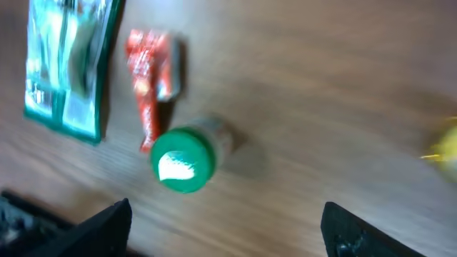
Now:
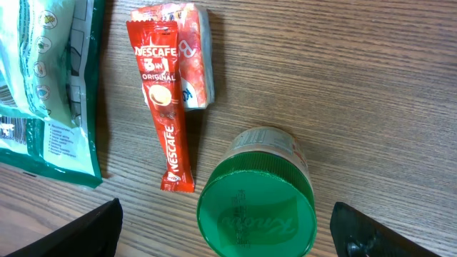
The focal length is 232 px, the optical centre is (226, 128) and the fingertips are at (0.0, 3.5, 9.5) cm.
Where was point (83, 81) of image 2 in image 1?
[95, 71]
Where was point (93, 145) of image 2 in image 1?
[98, 115]
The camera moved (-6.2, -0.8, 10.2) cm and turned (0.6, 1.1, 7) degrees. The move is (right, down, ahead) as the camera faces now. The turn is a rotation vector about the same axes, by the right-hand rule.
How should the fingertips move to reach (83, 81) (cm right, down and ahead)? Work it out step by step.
In image 1: (95, 71)
Lens distortion: small
Without the rotation = (95, 71) rotated by (-0.6, -1.1, -7) degrees = (83, 90)
Parallax in y = 90 - 81 = 9 px, too small to triangulate
Estimated depth: about 20.7 cm
Right of the camera = (x - centre x) * depth / focal length = (83 - 226) * 20.7 / 232 = -12.8 cm
Down from the camera = (y - centre y) * depth / focal length = (81 - 128) * 20.7 / 232 = -4.2 cm
From the fingertips = (right, down, depth) - fingertips = (-12.8, -4.2, 20.7) - (0.0, 3.5, 9.5) = (-12.8, -7.7, 11.2) cm
If I closed now, would that point be between the fingertips? no
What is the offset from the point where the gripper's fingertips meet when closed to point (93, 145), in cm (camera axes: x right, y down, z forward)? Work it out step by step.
In image 1: (98, 115)
Lens distortion: small, but the shift is too small to rely on once the turn is undone
Estimated depth: about 22.9 cm
Right of the camera = (x - centre x) * depth / focal length = (93 - 226) * 22.9 / 232 = -13.1 cm
Down from the camera = (y - centre y) * depth / focal length = (145 - 128) * 22.9 / 232 = 1.7 cm
From the fingertips = (right, down, depth) - fingertips = (-13.1, 1.7, 22.9) - (0.0, 3.5, 9.5) = (-13.1, -1.8, 13.4) cm
If I closed now, would that point be between the fingertips? no
